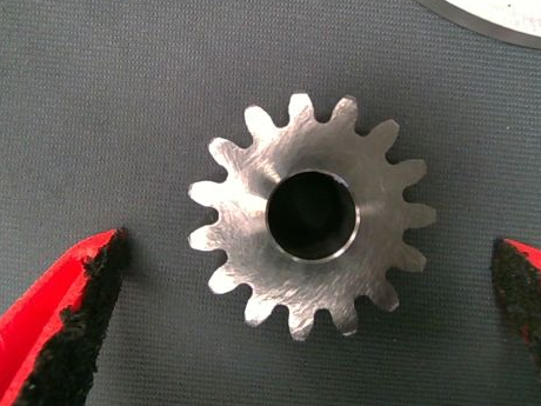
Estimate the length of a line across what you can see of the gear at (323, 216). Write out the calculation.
Actual span ≈ 3.5 cm
Edge pixels: (219, 216), (435, 216)
Span in the image = 435 - 219 = 216 px
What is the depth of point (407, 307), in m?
0.10
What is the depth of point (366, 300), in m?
0.10
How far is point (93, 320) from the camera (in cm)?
8.1
